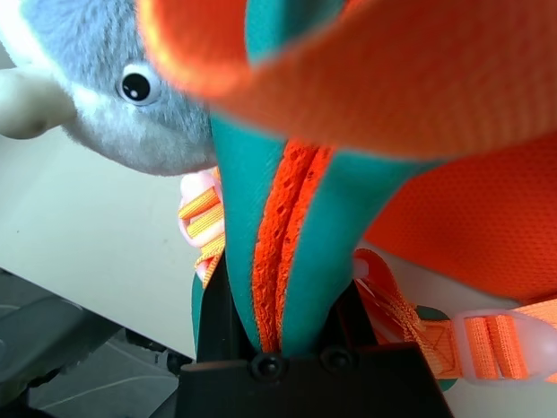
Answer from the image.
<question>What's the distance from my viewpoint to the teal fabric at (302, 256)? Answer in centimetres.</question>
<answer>It's roughly 6.7cm from the lens.</answer>
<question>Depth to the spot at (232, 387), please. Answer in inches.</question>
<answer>It's 2.7in away.</answer>
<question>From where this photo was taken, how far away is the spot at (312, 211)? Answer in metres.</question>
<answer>That's 0.062m.</answer>
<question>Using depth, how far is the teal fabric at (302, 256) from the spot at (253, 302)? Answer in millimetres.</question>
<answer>Around 16mm, point to point.</answer>
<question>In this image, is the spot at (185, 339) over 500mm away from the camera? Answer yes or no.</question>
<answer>No</answer>
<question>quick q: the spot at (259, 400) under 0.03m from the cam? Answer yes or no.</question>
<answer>No</answer>
